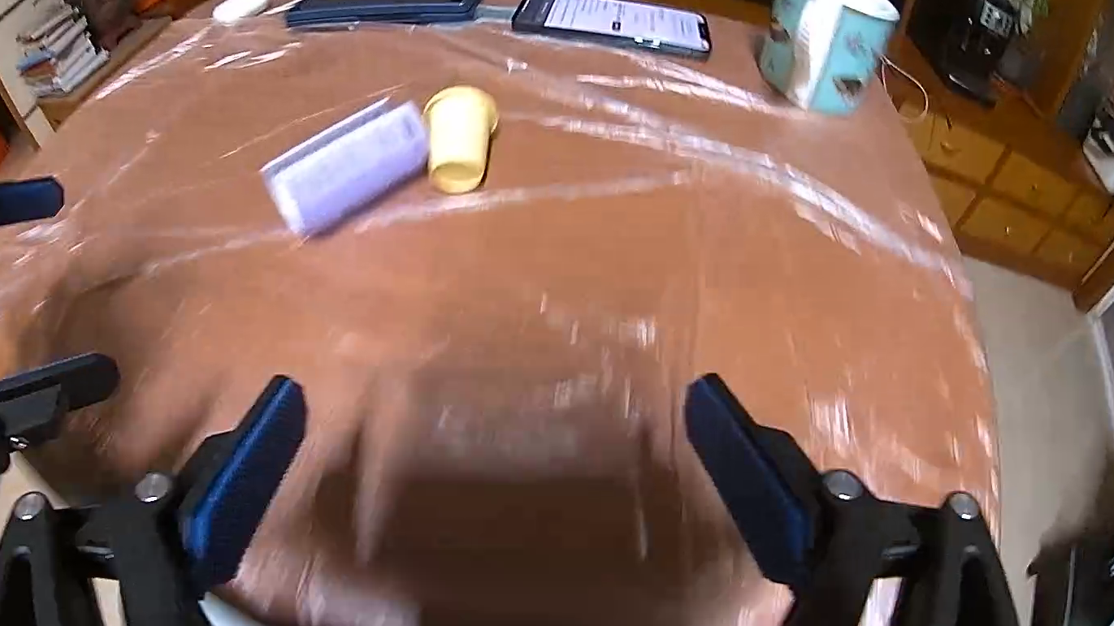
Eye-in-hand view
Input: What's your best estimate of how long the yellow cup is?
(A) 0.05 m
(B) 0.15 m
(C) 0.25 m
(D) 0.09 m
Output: A
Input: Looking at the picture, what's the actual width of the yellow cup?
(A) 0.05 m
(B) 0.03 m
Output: B
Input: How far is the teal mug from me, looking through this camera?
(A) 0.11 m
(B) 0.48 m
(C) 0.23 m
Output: C
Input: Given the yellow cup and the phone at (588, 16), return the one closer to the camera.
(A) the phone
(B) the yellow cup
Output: B
